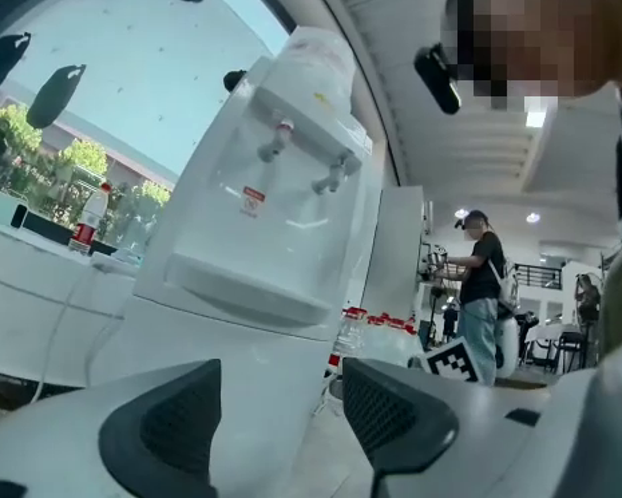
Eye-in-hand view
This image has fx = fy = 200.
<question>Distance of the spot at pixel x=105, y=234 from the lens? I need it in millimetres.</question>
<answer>about 496 mm</answer>
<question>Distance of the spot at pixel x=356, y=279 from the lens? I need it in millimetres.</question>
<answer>about 1853 mm</answer>
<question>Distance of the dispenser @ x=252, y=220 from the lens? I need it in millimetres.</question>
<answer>about 276 mm</answer>
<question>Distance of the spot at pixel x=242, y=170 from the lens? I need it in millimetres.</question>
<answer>about 274 mm</answer>
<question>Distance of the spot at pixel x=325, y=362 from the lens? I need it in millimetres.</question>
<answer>about 310 mm</answer>
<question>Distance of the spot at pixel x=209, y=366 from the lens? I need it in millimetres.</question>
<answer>about 69 mm</answer>
